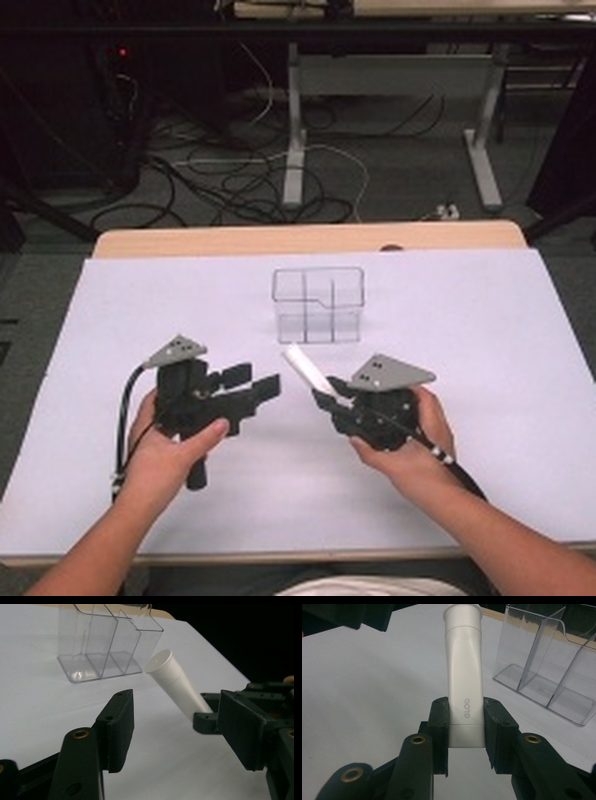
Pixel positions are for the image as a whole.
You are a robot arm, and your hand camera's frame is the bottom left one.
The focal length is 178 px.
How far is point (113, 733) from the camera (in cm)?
6.7
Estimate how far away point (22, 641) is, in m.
0.25
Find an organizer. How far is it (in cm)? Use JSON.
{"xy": [109, 642], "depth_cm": 22.1}
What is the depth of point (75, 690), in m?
0.23
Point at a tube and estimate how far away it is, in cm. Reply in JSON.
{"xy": [176, 686], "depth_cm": 14.8}
